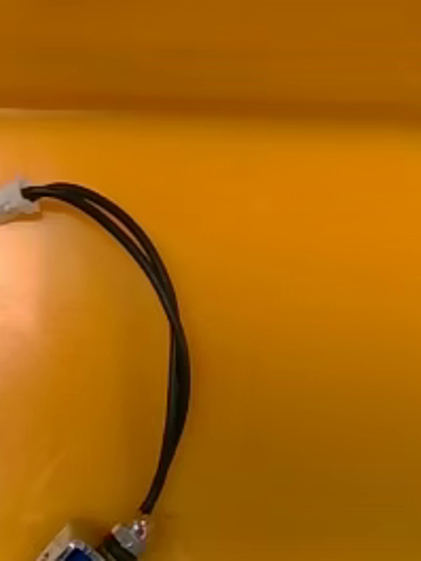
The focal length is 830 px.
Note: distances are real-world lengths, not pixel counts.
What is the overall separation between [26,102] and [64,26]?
0.026 m

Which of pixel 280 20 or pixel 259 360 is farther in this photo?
pixel 259 360

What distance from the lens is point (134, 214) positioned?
0.450 ft

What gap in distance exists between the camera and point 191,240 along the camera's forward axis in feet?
0.453

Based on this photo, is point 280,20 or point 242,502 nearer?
point 280,20

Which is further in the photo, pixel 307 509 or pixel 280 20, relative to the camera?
pixel 307 509

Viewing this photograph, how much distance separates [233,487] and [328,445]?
17 mm

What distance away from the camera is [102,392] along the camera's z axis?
0.133 metres

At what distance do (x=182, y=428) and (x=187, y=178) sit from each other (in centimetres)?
4.1

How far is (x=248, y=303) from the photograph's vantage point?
0.139 m

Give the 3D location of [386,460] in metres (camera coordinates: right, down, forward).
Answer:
(0.028, 0.029, 0.140)

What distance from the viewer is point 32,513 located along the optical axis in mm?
129

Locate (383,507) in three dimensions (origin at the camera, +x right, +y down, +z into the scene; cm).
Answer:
(2.7, 3.6, 13.9)

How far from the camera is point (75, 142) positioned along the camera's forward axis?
5.39 inches

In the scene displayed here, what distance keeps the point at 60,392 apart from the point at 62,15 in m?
0.058

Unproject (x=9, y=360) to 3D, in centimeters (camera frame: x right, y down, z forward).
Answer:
(-3.2, 1.3, 13.1)

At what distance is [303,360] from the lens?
0.456ft

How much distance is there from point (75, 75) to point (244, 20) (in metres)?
0.029

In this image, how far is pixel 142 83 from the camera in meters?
0.129

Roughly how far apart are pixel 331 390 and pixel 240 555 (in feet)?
0.099

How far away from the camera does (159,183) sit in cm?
13.8
